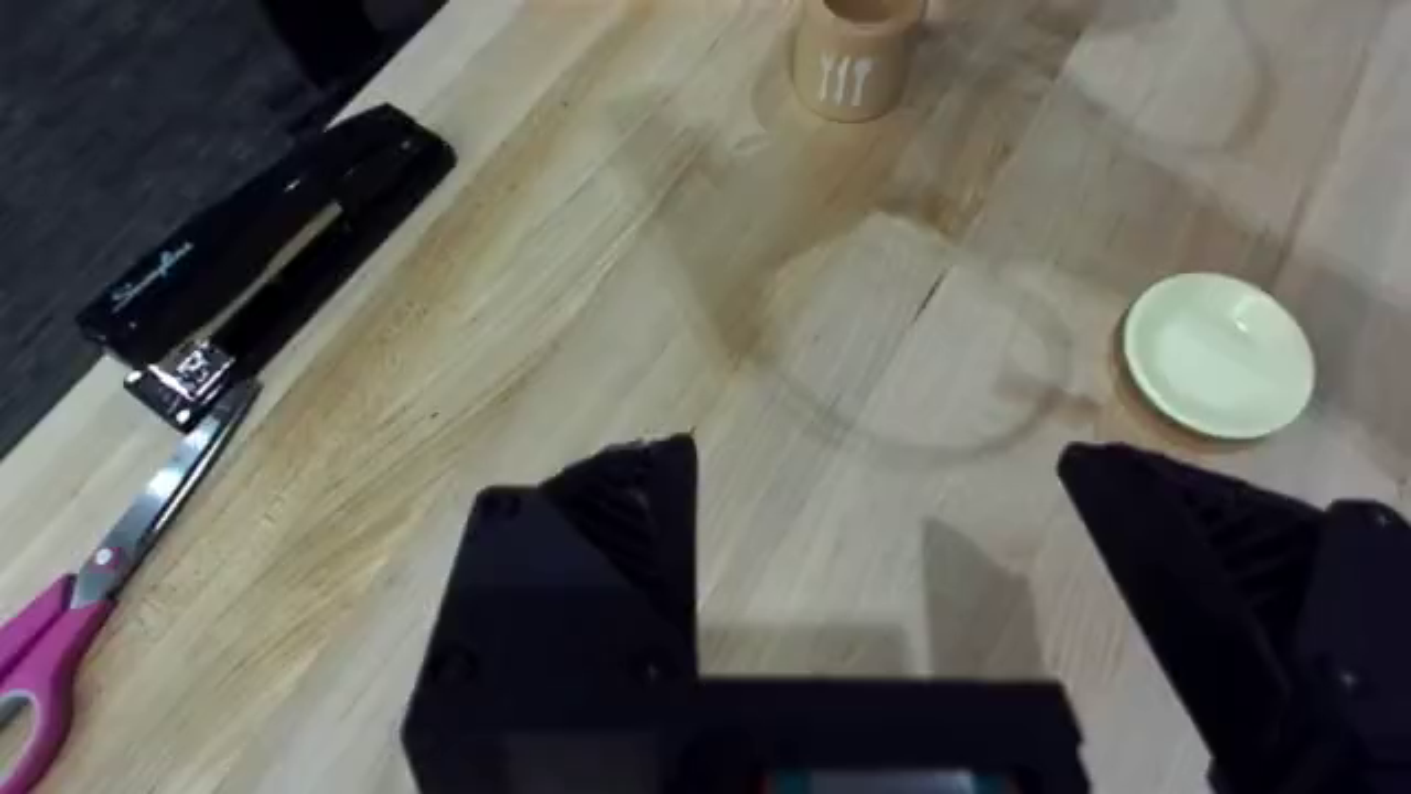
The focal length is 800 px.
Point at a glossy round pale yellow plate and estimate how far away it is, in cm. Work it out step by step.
Pixel: (1218, 351)
Edge pixels: (1125, 356), (1312, 356)
Span in pixels = 1312 - 1125 = 187 px
Physical span ≈ 8.0 cm
Distance from the camera = focal length × physical span / span in pixels = 800 × 8.0 / 187 = 34.2 cm
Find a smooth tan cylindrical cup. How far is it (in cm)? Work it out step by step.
Pixel: (854, 40)
Edge pixels: (794, 60), (909, 60)
Span in pixels = 909 - 794 = 115 px
Physical span ≈ 5.6 cm
Distance from the camera = focal length × physical span / span in pixels = 800 × 5.6 / 115 = 39.0 cm
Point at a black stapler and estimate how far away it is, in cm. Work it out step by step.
Pixel: (199, 316)
Edge pixels: (127, 377), (420, 126)
Span in pixels = √((420 - 127)² + (377 - 126)²) = 386 px
Physical span ≈ 17.1 cm
Distance from the camera = focal length × physical span / span in pixels = 800 × 17.1 / 386 = 35.4 cm
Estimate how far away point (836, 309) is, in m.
0.378
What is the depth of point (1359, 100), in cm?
41.6
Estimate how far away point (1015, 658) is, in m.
0.317
